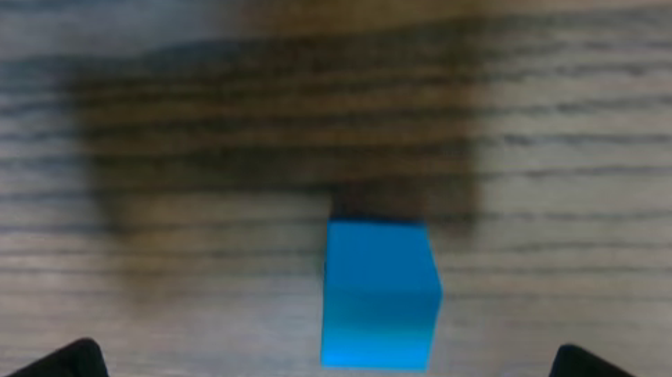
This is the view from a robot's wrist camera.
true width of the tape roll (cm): not found
the blue cube physical width (cm): 2.6
